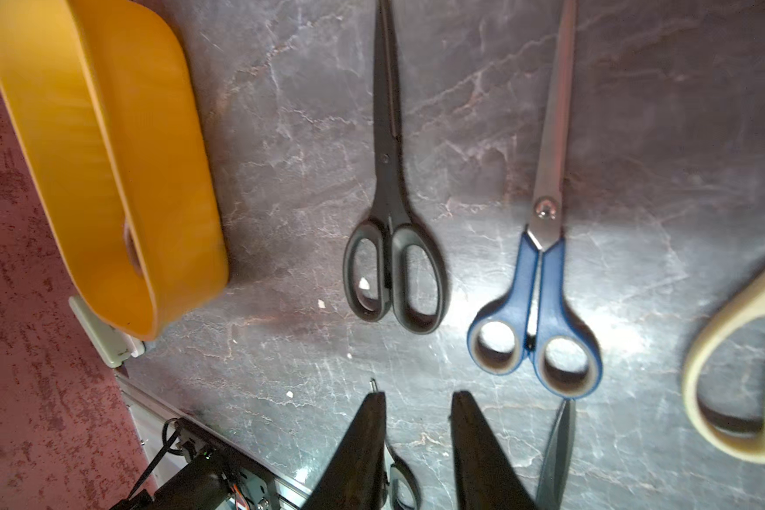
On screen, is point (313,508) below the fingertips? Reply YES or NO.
YES
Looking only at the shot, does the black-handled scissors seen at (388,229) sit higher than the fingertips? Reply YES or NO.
YES
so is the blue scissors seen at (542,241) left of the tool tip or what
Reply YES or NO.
NO
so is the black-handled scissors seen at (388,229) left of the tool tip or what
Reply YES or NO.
YES
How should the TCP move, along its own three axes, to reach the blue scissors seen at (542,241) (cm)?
right: 6.0 / up: 2.6 / forward: 6.3
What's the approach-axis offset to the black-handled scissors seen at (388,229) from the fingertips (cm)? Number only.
9.9
